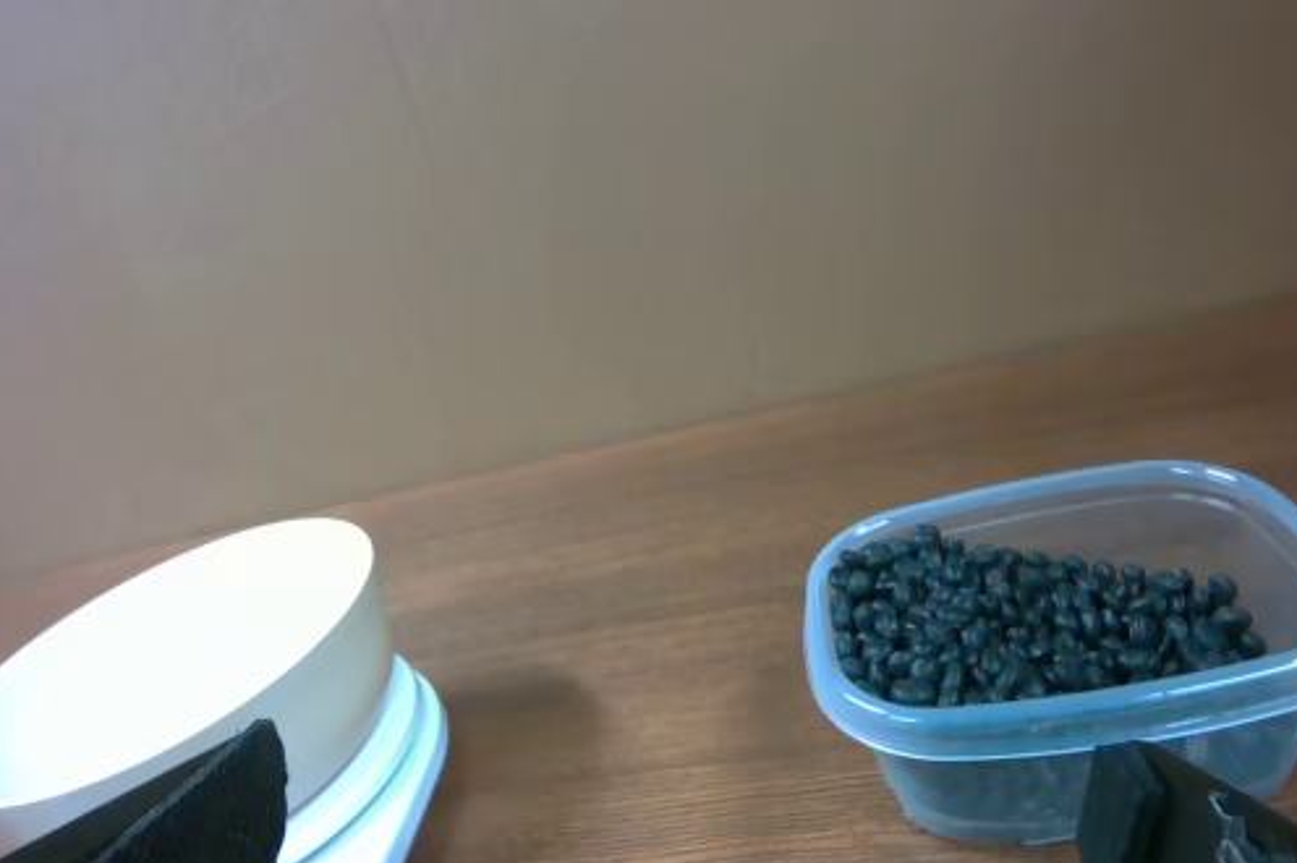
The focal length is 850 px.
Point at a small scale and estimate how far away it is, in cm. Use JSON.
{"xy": [349, 838], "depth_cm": 32.2}
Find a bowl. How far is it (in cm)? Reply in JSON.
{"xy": [981, 762], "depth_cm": 23.8}
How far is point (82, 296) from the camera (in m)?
0.631
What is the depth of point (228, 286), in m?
0.620
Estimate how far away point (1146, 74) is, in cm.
51.4
